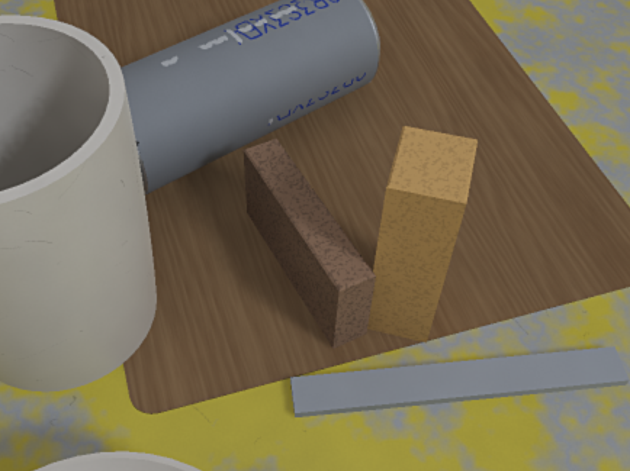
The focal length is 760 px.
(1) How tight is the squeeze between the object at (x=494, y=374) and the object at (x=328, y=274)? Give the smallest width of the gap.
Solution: around 1.2cm
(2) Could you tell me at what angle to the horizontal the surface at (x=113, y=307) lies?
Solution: around 87°
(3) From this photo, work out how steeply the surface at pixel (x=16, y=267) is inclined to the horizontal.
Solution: around 89°
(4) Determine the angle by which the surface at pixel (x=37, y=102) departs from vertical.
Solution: around 2°
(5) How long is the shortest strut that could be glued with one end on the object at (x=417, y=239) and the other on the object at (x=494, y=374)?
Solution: around 1.0cm
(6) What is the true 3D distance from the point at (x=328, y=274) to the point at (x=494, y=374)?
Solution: around 7.5cm
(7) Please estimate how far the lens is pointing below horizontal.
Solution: around 51°
